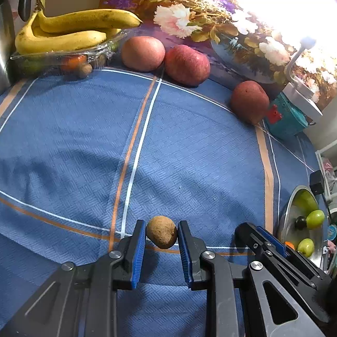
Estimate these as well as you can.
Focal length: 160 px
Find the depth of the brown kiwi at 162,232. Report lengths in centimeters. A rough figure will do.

I'd estimate 11 centimeters.

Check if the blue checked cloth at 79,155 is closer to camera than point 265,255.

No

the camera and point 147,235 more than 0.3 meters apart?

No

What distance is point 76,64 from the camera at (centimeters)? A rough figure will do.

About 17 centimeters.

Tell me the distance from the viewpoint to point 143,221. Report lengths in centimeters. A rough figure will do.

Maybe 12 centimeters.

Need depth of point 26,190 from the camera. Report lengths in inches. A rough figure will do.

The depth is 4 inches.

